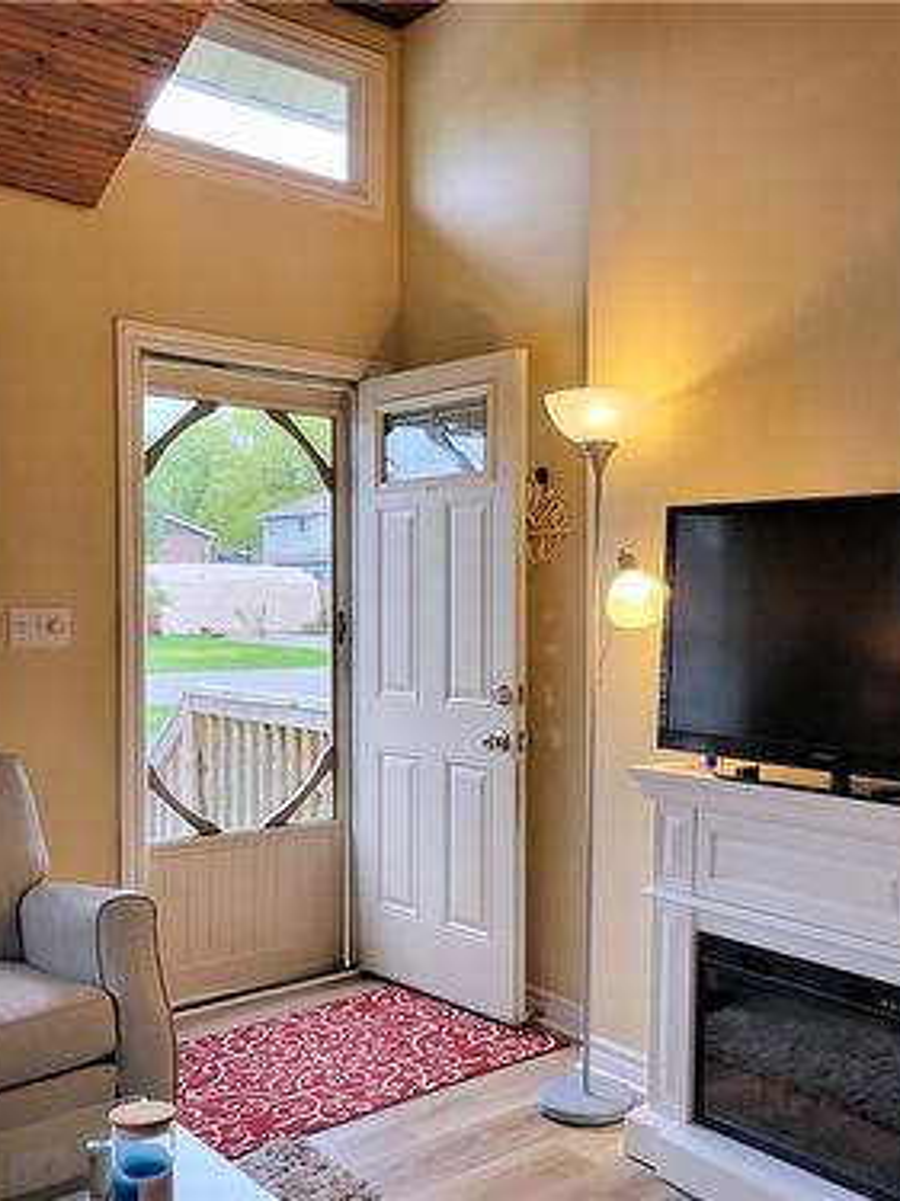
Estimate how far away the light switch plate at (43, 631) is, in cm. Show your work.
Opposite edges: (7, 628), (73, 628)
Real size ≈ 19.3 cm
Apparent size = 73 - 7 = 66 px
Focal length ≈ 1200 px
Distance from the camera = focal length × real size / apparent size = 1200 × 19.3 / 66 = 350.9 cm
